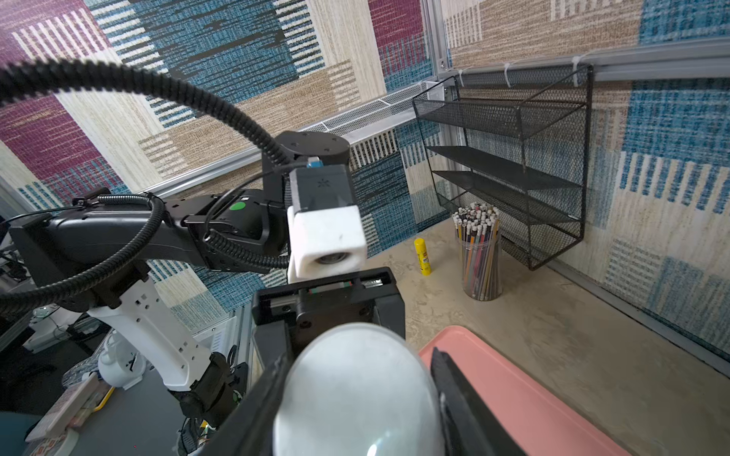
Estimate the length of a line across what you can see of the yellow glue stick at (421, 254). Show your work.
True size ≈ 10.2 cm
Edges: (418, 238), (427, 275)
Size in the image = sqrt((427 - 418)^2 + (275 - 238)^2) = 38 px
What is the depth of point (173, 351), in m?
0.413
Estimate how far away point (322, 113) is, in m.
0.669
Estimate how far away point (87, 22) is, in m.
0.479
